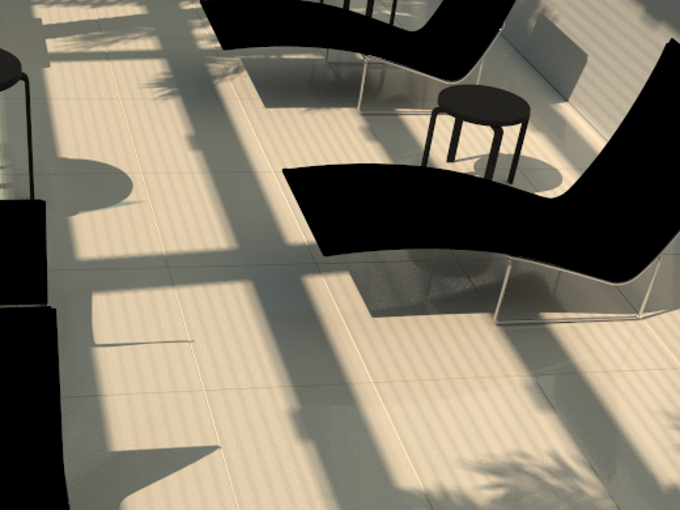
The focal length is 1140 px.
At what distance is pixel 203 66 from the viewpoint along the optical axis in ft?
28.9

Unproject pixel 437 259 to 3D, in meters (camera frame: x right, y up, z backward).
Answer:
(0.54, -0.04, -6.67)

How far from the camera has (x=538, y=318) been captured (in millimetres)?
6240

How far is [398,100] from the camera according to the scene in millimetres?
8677

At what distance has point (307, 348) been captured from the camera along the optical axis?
5703 millimetres

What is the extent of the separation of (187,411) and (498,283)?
2154mm

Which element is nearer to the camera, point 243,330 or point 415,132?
point 243,330

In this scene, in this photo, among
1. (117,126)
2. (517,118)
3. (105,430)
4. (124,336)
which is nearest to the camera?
(105,430)

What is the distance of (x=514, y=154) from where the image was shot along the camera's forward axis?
300 inches

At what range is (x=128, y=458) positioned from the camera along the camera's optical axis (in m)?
4.77

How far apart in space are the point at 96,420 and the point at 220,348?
844 millimetres

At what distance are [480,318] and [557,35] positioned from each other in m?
3.80

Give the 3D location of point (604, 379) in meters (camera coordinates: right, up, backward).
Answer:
(1.31, -0.62, -5.80)

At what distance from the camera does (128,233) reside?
21.3 ft

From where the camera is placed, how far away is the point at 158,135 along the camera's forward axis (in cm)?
768

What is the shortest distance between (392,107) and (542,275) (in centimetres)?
231

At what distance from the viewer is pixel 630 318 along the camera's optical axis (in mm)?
6329

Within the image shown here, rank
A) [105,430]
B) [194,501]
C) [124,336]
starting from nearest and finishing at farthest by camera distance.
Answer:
[194,501] < [105,430] < [124,336]

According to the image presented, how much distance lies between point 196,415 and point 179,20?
5179 mm

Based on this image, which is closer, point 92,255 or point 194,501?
point 194,501

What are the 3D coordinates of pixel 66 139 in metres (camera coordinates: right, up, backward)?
(-1.73, 0.72, -7.46)

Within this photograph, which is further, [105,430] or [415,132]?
[415,132]

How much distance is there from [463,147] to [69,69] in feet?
9.22
